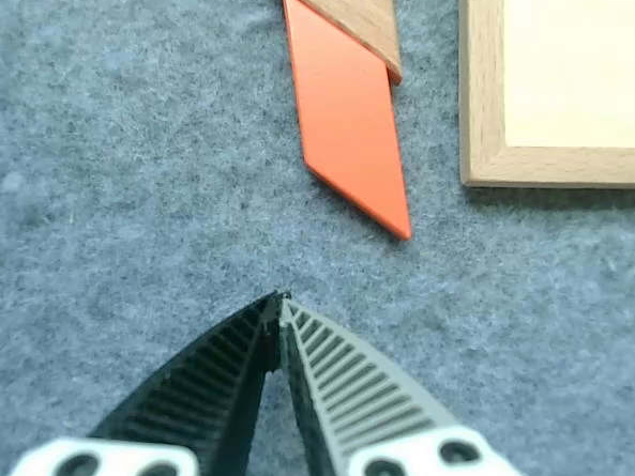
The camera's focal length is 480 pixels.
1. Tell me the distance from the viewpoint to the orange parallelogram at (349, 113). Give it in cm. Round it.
Around 13 cm.
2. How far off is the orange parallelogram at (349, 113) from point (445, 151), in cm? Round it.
Around 3 cm.
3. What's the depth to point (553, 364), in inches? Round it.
Around 5 in.
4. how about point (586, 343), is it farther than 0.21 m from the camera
No.
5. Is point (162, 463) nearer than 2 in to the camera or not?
No.
